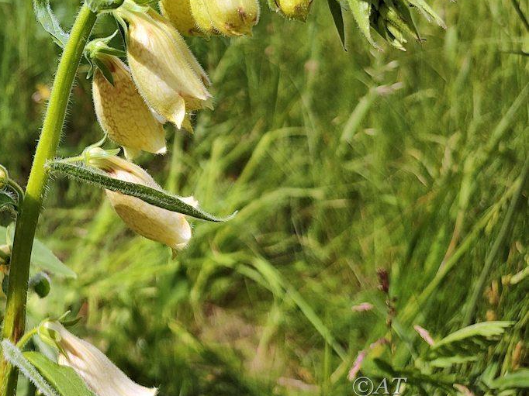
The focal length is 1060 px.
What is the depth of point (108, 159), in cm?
28.1
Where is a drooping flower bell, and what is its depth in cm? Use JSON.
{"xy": [163, 64], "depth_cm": 26.9}
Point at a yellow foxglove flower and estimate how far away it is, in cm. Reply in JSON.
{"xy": [103, 377], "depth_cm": 27.9}
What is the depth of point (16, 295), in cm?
27.7
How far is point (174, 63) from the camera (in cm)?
27.0
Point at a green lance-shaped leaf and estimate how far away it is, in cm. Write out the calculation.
Location: (130, 188)
Edge pixels: (48, 162), (231, 218)
Size in the image = sqrt((231 - 48)**2 + (218 - 162)**2) = 191 px
Physical size ~ 4.6 cm
Distance from the camera = focal length * physical size / size in the image = 1060 * 4.6 / 191 = 25.5 cm
